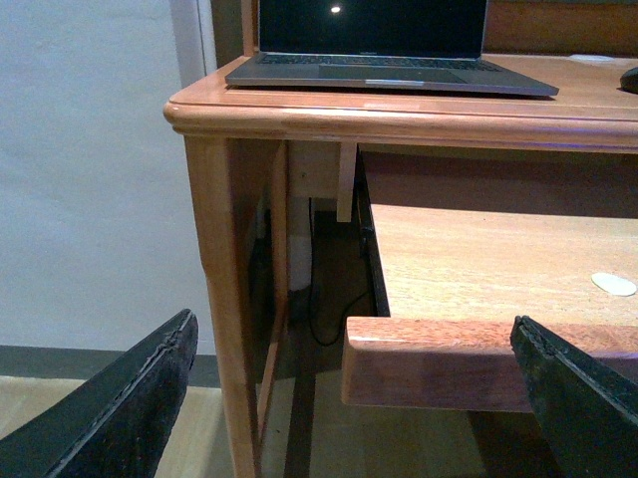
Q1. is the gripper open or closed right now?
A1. it's wide open

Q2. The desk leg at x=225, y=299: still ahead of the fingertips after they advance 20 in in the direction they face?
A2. No.

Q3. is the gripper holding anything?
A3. no, there's nothing between its fingers.

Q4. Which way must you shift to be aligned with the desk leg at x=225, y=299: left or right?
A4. Left, as far as I can tell.

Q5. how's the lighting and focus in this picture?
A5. it's mostly sharp, with decent light on the furniture and darker shadows underneath.

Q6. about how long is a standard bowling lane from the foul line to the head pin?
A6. it's 60 feet, or roughly 18 meters.

